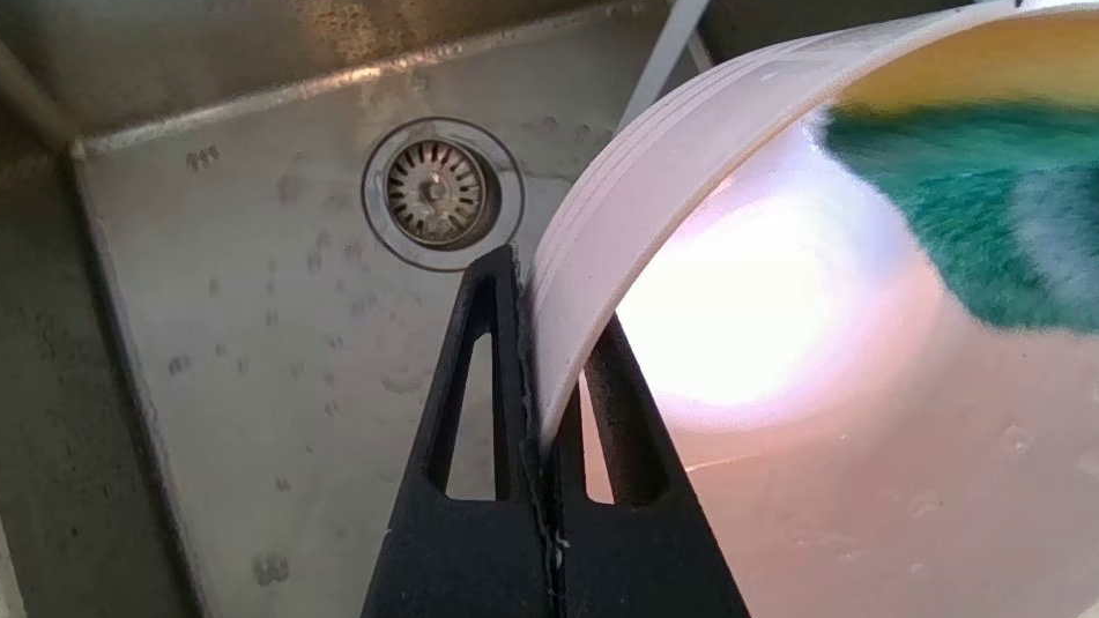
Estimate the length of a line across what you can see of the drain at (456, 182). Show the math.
Physical size ≈ 11.4 cm
Edges: (375, 231), (507, 152)
Apparent size = √((507 − 375)² + (231 − 152)²) = 154 px
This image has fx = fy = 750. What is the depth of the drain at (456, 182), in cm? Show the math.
Distance = focal length × physical size ÷ apparent size = 750 × 11.4 ÷ 154 = 55.5 cm
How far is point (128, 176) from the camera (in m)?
0.52
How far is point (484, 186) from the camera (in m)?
0.54
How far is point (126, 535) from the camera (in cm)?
39.9
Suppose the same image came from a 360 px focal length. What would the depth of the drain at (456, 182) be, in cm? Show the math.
Distance = focal length × physical size ÷ apparent size = 360 × 11.4 ÷ 154 = 26.6 cm
